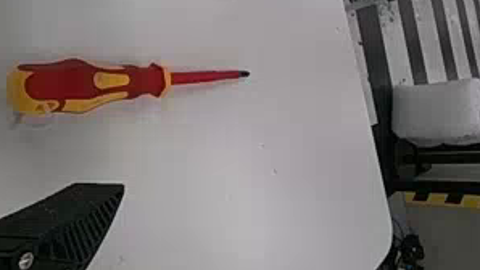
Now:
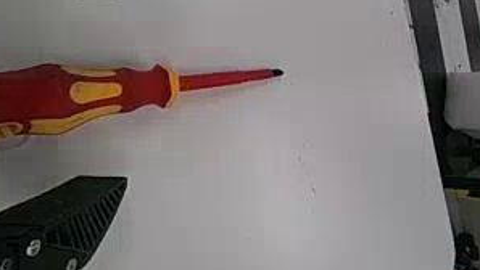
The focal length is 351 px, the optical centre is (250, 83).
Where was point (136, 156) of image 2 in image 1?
[135, 137]
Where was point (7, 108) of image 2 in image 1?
[49, 89]
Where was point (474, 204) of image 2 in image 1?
[420, 208]
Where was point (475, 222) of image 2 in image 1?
[420, 223]
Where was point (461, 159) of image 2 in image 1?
[408, 167]
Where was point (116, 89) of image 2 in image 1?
[125, 79]
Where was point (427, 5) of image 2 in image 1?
[374, 24]
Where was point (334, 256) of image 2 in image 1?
[293, 227]
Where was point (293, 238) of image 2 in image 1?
[260, 210]
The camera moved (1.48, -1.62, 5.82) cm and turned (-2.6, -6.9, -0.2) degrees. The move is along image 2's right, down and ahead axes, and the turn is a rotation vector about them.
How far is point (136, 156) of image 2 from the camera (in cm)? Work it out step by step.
In image 1: (135, 137)
Lens distortion: small
Without the rotation = (135, 137) rotated by (2.6, 6.9, 0.2) degrees = (181, 119)
Shift in x = 181 - 136 = 45 px
Pixels from centre = 181 - 250 = -69 px
Depth = (focal length * move right - pixels from centre * move ahead) / shift = (351 * 1.48 - (-69) * 5.82) / 45 = (519.48 - (-401.58)) / 45 = 921.06 / 45 = 20.5 cm
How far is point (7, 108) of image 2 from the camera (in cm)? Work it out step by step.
In image 1: (49, 89)
Lens distortion: small
Without the rotation = (49, 89) rotated by (2.6, 6.9, 0.2) degrees = (102, 73)
Shift in x = 102 - 7 = 95 px
Pixels from centre = 102 - 250 = -148 px
Depth = (focal length * move right - pixels from centre * move ahead) / shift = (351 * 1.48 - (-148) * 5.82) / 95 = (519.48 - (-861.36)) / 95 = 1380.84 / 95 = 14.5 cm
